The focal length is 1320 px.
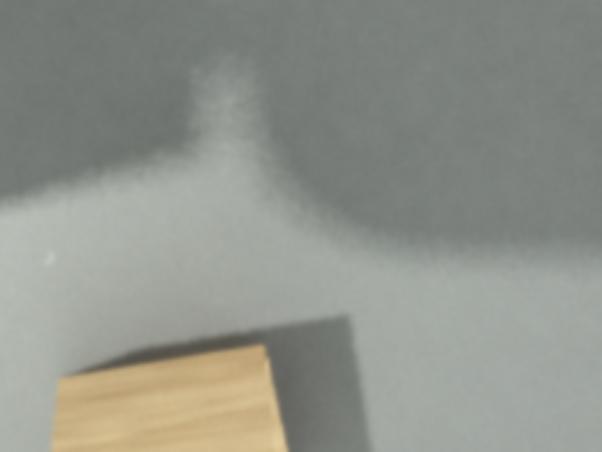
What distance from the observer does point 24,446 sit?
6.67 inches

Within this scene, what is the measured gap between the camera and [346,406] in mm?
170

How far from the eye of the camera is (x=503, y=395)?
0.171 metres

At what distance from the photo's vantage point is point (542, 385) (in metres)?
0.171

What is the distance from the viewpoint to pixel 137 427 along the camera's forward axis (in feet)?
0.506

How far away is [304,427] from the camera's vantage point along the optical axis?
0.172m
